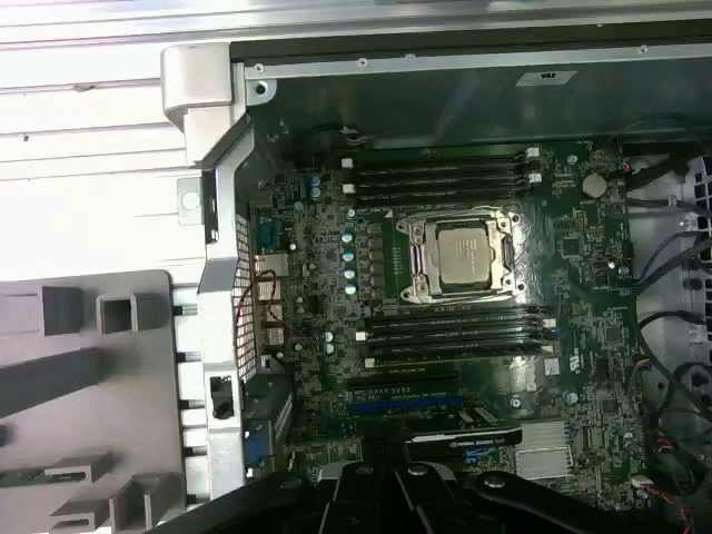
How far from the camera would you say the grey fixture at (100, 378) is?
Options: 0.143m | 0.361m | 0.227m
0.361m
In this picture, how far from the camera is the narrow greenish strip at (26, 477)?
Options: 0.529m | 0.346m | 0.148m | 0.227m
0.346m
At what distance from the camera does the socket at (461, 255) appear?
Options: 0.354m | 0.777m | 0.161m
0.354m
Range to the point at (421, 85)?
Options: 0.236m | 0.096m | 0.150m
0.236m
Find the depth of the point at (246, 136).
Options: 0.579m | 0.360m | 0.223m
0.223m
